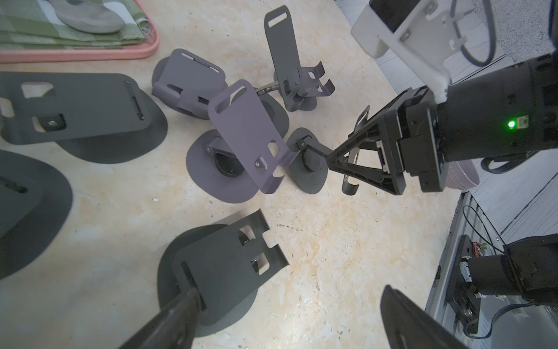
Query: quick one: wrist camera frame, up or down for the fingers to point at the spoon
Result: up
Query: How far is it, along the gripper's heading, from the fingertips to the spoon in m? A rough figure will do. Number only.
Result: 0.16
Query: Which side of the fingers is the spoon on, and how far over in m? A rough figure will do. Number only. Count left as positive.
Result: +0.18
